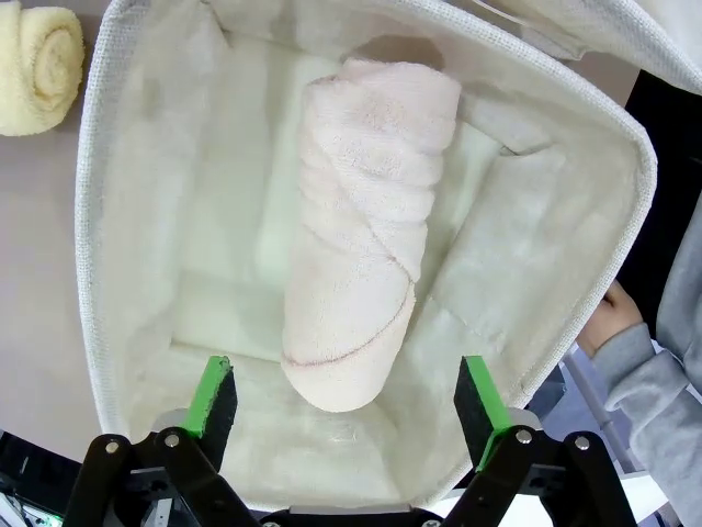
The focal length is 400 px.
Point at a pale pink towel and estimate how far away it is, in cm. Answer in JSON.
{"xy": [362, 219], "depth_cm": 18.2}
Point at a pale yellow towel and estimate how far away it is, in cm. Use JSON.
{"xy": [40, 67], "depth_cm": 13.8}
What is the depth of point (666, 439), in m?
0.306
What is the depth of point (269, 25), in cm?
17.3
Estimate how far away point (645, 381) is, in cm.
33.0
